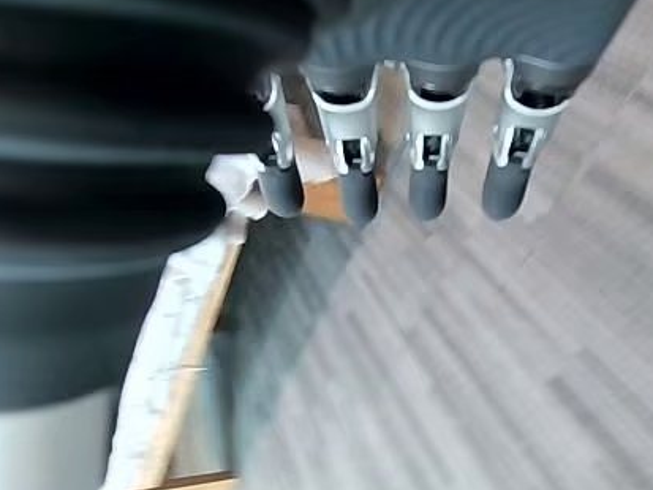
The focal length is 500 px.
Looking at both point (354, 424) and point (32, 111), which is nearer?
point (32, 111)

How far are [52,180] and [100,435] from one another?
95 mm

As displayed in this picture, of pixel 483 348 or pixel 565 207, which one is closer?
pixel 565 207

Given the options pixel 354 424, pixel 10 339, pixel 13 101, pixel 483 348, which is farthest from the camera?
pixel 354 424

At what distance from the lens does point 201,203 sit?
0.09 metres

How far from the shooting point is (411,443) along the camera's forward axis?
912 millimetres

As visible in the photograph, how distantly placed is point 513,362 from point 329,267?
1.798 ft

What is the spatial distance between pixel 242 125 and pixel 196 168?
1.1cm

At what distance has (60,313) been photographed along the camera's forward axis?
10.3 centimetres

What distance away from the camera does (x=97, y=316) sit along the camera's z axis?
0.11 metres

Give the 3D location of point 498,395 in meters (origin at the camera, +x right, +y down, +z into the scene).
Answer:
(0.277, 0.243, 0.763)

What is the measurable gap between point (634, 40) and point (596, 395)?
0.47 metres

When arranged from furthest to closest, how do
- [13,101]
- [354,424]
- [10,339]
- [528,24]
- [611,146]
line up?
[354,424]
[611,146]
[10,339]
[528,24]
[13,101]

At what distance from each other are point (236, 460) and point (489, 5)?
5.410 ft

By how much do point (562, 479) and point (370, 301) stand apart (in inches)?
20.20

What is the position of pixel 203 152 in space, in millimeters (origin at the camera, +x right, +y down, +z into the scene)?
(-17, -13, 73)

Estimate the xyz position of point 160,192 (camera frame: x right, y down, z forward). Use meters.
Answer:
(-0.024, -0.008, 0.077)

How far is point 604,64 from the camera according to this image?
681 mm

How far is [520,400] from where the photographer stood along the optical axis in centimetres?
72.8

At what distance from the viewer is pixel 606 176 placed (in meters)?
0.66

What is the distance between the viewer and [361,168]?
154mm

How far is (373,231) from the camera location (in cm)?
107.1
